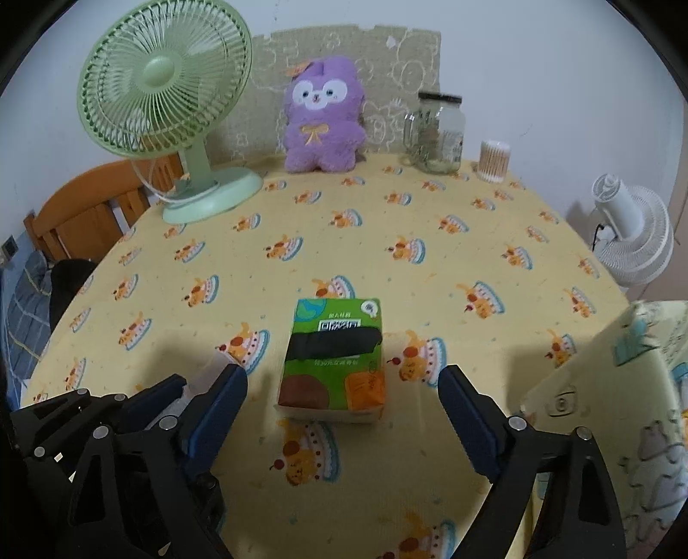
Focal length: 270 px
deeper of the point at 276,155 and the point at 201,160 - The point at 276,155
the point at 339,355 vs the point at 267,81 farther - The point at 267,81
the point at 346,208 range from camera - 30.0 cm
depth of the point at 449,264 - 22.0 cm
